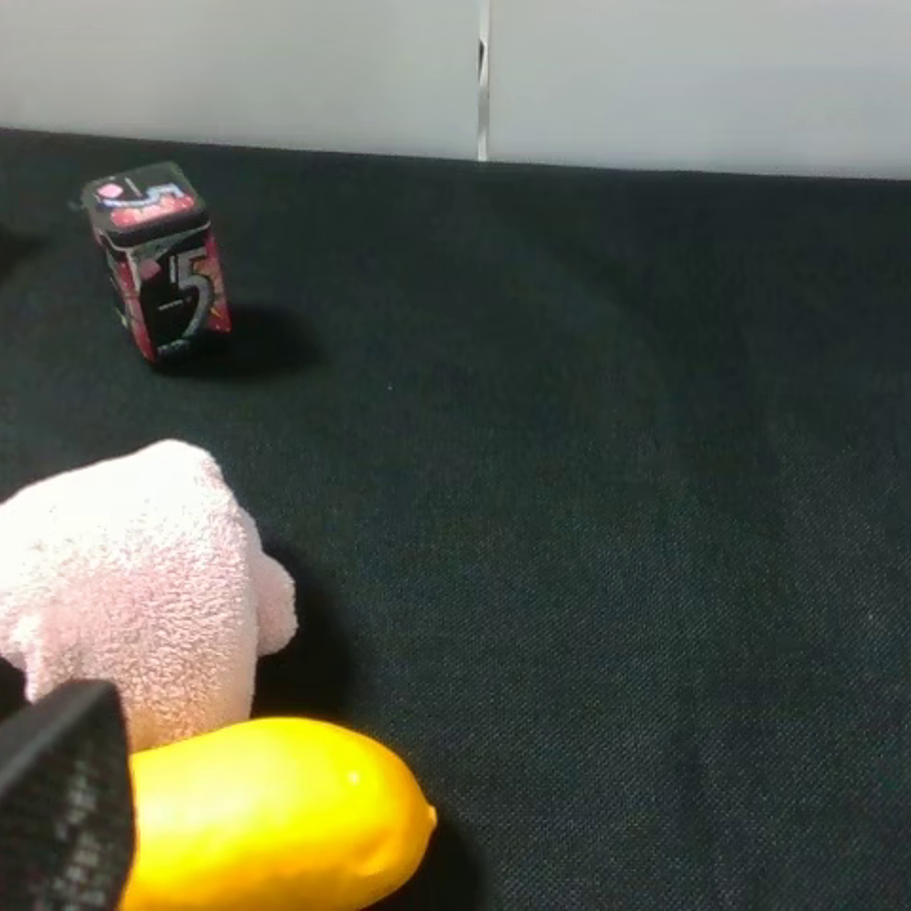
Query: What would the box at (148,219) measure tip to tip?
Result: ~82 millimeters
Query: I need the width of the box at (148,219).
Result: ~45 millimeters
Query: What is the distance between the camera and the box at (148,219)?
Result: ~477 millimeters
